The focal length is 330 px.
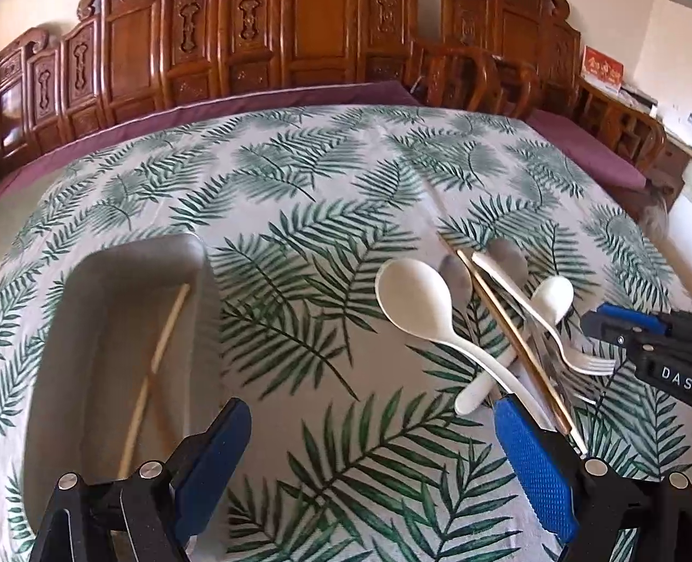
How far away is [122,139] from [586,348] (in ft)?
3.872

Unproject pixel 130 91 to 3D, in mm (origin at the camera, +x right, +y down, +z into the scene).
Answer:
(-805, -713, 886)

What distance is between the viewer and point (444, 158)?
412mm

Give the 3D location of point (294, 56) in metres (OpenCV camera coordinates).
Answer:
(-0.194, -0.780, 0.951)

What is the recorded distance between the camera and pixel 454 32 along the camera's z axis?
0.949 metres

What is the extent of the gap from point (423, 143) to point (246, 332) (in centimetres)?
36.9

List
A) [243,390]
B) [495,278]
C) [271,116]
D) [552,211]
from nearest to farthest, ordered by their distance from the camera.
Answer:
[243,390], [495,278], [552,211], [271,116]

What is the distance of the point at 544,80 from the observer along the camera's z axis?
3.428 ft

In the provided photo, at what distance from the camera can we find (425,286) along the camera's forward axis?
231 millimetres

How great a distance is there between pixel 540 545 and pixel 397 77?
4.232ft

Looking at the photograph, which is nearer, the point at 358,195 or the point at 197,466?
the point at 197,466

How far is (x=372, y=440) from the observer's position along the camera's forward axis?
17.4 centimetres

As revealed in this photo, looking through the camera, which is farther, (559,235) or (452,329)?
(559,235)

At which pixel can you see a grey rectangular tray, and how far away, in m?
[105, 277], 0.210 m

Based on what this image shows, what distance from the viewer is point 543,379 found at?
0.185 meters

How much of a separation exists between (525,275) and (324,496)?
0.228 meters

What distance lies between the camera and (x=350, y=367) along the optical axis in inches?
8.10

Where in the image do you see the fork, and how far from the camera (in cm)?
(548, 320), 22.3 cm

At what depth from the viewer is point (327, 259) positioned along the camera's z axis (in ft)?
0.880
